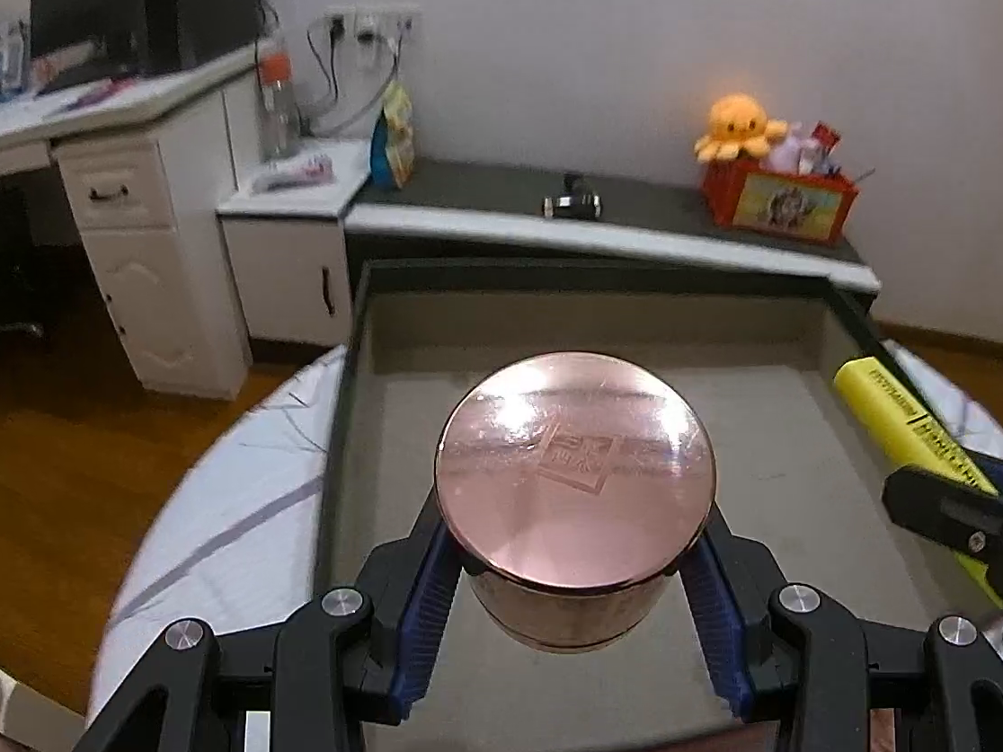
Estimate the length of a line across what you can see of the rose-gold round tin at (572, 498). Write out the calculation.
Real span ≈ 4.4 cm
Edge pixels: (448, 420), (674, 562)
Span in the image = √((674 - 448)² + (562 - 420)²) = 267 px
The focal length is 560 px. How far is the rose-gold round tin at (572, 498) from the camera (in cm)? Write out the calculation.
Distance = focal length · real span / span in the image = 560 · 4.4 / 267 = 9.2 cm
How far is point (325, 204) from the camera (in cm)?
101.8
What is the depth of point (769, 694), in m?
0.06
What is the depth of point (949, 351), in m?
1.69
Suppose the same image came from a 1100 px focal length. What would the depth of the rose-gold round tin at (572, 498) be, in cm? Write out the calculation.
Distance = focal length · real span / span in the image = 1100 · 4.4 / 267 = 18.1 cm
